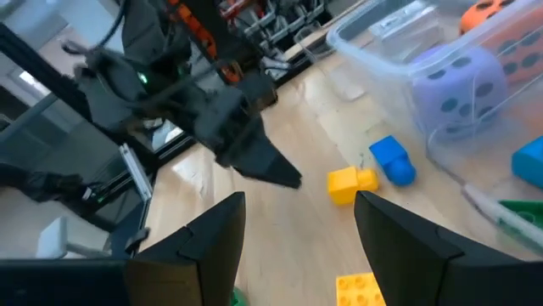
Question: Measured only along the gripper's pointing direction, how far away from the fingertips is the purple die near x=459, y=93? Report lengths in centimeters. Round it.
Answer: ~18 centimeters.

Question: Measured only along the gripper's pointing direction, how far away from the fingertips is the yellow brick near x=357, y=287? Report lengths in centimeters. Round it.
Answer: ~10 centimeters.

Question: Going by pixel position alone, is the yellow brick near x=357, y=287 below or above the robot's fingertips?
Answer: Below.

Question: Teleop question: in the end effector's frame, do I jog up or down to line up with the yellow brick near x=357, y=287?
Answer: Down.

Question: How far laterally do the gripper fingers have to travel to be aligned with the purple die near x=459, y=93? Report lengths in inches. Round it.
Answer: Right: 7 inches.

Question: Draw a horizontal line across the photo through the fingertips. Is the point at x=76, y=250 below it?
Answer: Yes.

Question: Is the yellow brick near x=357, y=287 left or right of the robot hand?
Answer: Right.

